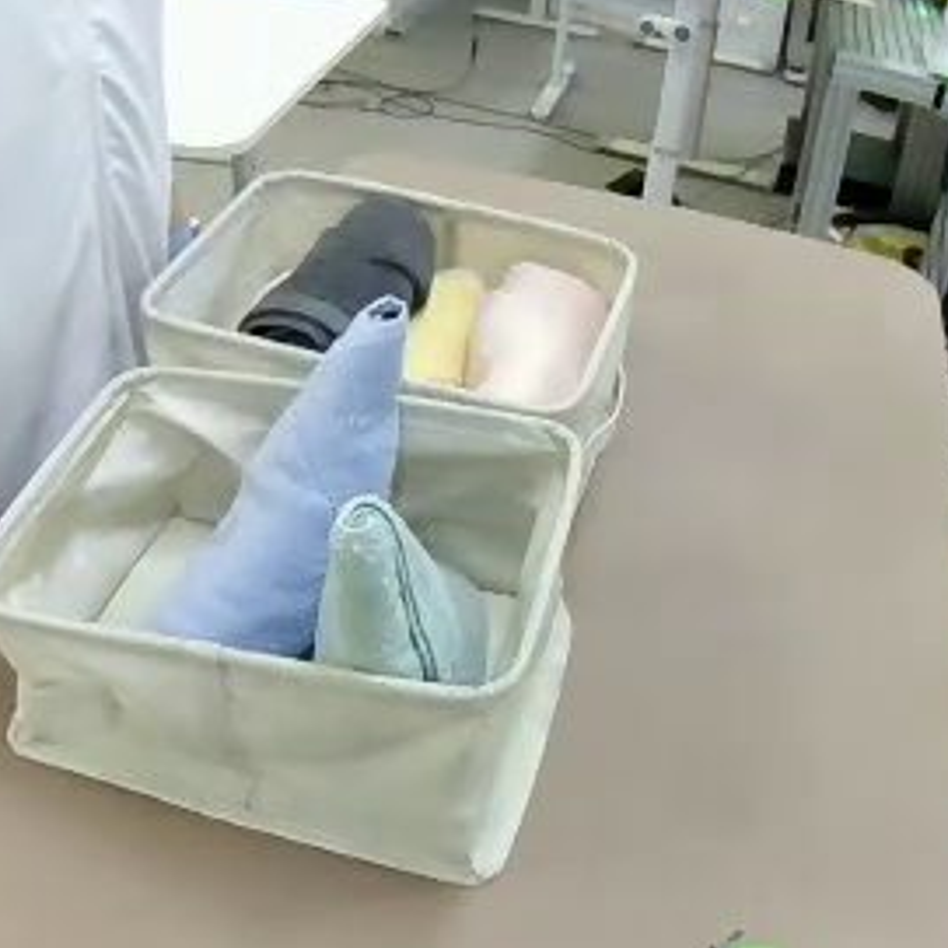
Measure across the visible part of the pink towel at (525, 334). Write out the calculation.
Actual span ≈ 8.3 cm
Edges: (477, 319), (594, 357)
Span in the image = sqrt((594 - 477)^2 + (357 - 319)^2) = 123 px
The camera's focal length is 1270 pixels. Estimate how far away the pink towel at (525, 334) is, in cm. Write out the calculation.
Depth = focal length * actual span / span in the image = 1270 * 8.3 / 123 = 85.7 cm
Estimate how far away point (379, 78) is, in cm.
382.4
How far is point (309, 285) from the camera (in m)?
0.797
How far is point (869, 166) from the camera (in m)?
2.672
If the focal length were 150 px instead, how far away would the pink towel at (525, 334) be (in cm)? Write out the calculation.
Depth = focal length * actual span / span in the image = 150 * 8.3 / 123 = 10.1 cm
